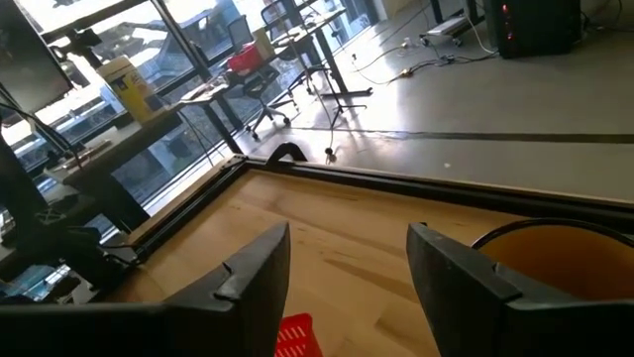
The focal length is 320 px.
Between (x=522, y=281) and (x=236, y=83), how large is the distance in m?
2.70

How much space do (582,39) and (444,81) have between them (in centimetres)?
97.8

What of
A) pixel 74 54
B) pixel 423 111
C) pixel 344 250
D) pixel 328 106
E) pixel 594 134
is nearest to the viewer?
pixel 344 250

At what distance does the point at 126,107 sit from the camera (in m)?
1.09

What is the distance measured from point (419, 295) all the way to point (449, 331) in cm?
1.8

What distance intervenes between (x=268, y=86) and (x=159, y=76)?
1.14 metres

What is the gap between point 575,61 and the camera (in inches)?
84.69

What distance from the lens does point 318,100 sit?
376.9cm

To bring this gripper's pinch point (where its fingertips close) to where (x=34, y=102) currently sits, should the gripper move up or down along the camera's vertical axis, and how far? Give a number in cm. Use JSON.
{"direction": "up", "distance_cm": 26.8}

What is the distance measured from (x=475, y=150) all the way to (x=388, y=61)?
2.30 m

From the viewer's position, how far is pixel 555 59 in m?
2.30

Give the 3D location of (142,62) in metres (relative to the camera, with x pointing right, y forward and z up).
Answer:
(-1.835, 3.242, 1.182)

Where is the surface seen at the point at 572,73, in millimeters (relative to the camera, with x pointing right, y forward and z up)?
(1615, 2066, 685)

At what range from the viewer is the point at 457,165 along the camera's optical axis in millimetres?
1844

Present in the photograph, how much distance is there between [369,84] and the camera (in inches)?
137.40

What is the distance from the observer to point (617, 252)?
0.628ft

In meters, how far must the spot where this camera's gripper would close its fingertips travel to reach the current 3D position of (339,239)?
0.34

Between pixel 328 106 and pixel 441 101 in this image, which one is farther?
pixel 328 106

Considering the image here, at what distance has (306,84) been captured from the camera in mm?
4093

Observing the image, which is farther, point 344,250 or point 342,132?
point 342,132

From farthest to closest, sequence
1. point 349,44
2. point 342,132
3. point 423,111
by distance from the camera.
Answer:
point 349,44, point 342,132, point 423,111

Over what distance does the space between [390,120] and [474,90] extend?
0.66m

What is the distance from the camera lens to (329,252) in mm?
436

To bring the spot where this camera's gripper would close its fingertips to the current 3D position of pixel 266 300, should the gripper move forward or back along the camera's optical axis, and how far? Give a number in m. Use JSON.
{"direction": "back", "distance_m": 0.032}

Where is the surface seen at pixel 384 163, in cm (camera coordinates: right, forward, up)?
(42.1, 218.9, 11.1)

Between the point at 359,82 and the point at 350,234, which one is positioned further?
the point at 359,82

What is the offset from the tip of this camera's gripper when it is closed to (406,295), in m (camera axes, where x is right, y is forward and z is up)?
(0.077, 0.226, -0.102)
